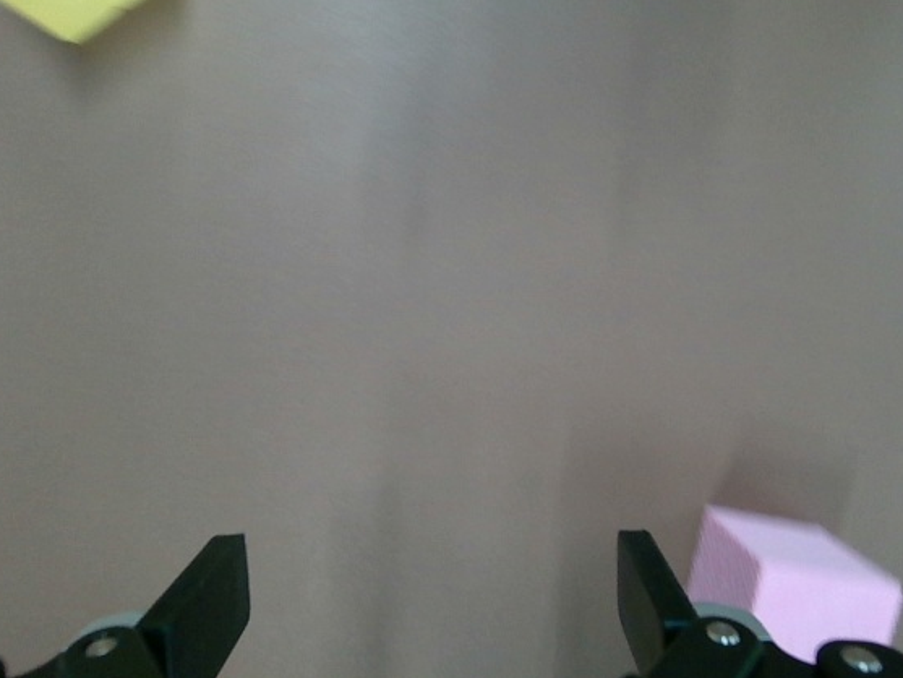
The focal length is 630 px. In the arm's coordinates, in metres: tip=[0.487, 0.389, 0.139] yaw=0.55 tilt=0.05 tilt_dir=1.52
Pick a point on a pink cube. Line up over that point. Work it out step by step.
Pink cube: pixel (811, 587)
Going straight down, the gripper lands at: (441, 414)
Gap right in the picture ~ 0.150 m
Gap up in the picture ~ -0.061 m
Picture right, in the arm's axes = (cos(yaw), sin(yaw)) = (cos(0.55), sin(0.55)) = (0.853, 0.523)
Picture up, in the arm's axes = (-sin(yaw), cos(yaw)) = (-0.523, 0.853)
Move = gap right * picture right + gap up * picture up = 0.150 * (0.853, 0.523) + (-0.061) * (-0.523, 0.853) = (0.160, 0.026) m
New position = tip + move = (0.487, 0.389) + (0.160, 0.026) = (0.647, 0.415) m
Distance to move = sqrt(0.160**2 + 0.026**2) = 0.162 m
Lined up before moving (within 0.02 m)? 0.162 >= 0.02, so no
